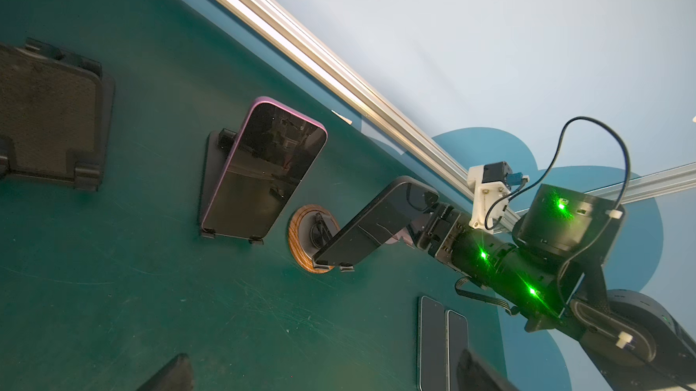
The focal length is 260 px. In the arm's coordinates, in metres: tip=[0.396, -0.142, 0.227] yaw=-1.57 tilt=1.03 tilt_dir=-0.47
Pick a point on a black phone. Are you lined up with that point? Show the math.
Black phone: pixel (370, 224)
Going straight down, the gripper lands at: (184, 347)
Offset right in the picture ≈ 0.132 m
Offset up in the picture ≈ 0.108 m
Picture right, in the arm's axes = (cos(yaw), sin(yaw)) = (cos(-1.57), sin(-1.57)) = (0.001, -1.000)
Picture up, in the arm's axes = (-sin(yaw), cos(yaw)) = (1.000, 0.001)
Move = offset right * picture right + offset up * picture up = 0.132 * (0.001, -1.000) + 0.108 * (1.000, 0.001) = (0.108, -0.132) m
New position = tip + move = (0.396, -0.142) + (0.108, -0.132) = (0.504, -0.274) m
Length of the move = sqrt(0.108^2 + (-0.132)^2) = 0.171 m
Lined up (within 0.02 m)? 0.171 >= 0.02, so no
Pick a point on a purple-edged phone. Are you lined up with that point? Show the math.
Purple-edged phone: pixel (264, 171)
Going straight down, the gripper lands at: (184, 347)
Offset right in the picture ≈ 0.018 m
Offset up in the picture ≈ 0.136 m
Picture right, in the arm's axes = (cos(yaw), sin(yaw)) = (cos(-1.57), sin(-1.57)) = (0.001, -1.000)
Picture up, in the arm's axes = (-sin(yaw), cos(yaw)) = (1.000, 0.001)
Move = offset right * picture right + offset up * picture up = 0.018 * (0.001, -1.000) + 0.136 * (1.000, 0.001) = (0.136, -0.018) m
New position = tip + move = (0.396, -0.142) + (0.136, -0.018) = (0.532, -0.160) m
Length of the move = sqrt(0.136^2 + (-0.018)^2) = 0.137 m
Lined up (within 0.02 m)? 0.137 >= 0.02, so no
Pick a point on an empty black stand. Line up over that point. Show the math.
Empty black stand: pixel (31, 114)
Going straight down, the gripper lands at: (184, 347)
Offset right in the picture ≈ -0.136 m
Offset up in the picture ≈ 0.139 m
Picture right, in the arm's axes = (cos(yaw), sin(yaw)) = (cos(-1.57), sin(-1.57)) = (0.001, -1.000)
Picture up, in the arm's axes = (-sin(yaw), cos(yaw)) = (1.000, 0.001)
Move = offset right * picture right + offset up * picture up = -0.136 * (0.001, -1.000) + 0.139 * (1.000, 0.001) = (0.139, 0.136) m
New position = tip + move = (0.396, -0.142) + (0.139, 0.136) = (0.535, -0.006) m
Length of the move = sqrt(0.139^2 + 0.136^2) = 0.194 m
Lined up to begin with (within 0.02 m)? 0.194 >= 0.02, so no
